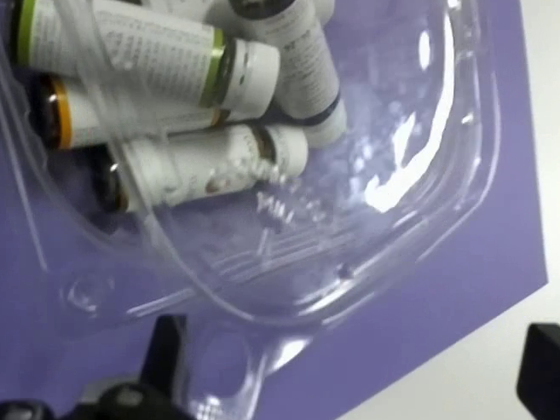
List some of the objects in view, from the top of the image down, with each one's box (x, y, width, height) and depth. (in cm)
small bottle: [28, 75, 222, 75], 18.7 cm
small bottle: [90, 124, 219, 89], 21.8 cm

